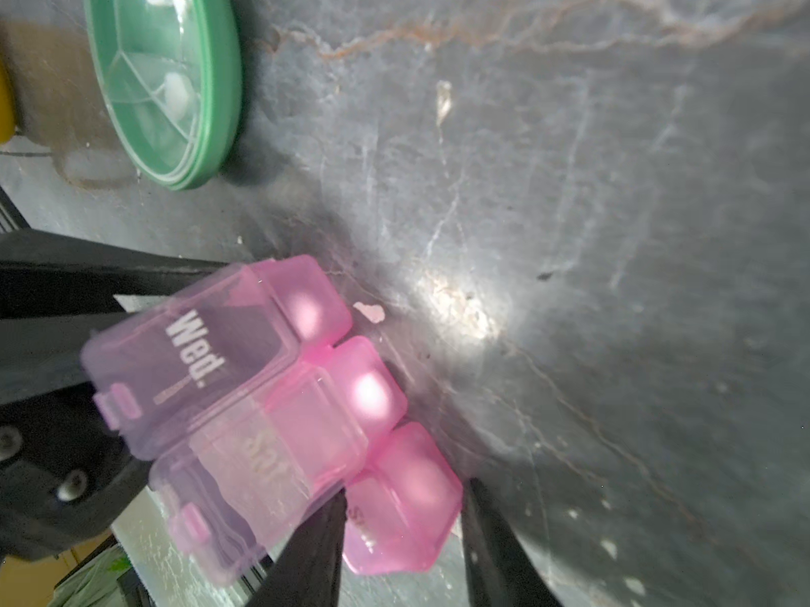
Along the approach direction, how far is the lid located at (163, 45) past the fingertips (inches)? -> about 2.7 inches
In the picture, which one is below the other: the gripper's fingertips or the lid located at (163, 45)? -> the gripper's fingertips
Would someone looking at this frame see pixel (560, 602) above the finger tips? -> no
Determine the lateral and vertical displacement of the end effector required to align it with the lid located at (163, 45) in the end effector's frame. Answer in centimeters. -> left by 7.8 centimeters, up by 10.8 centimeters
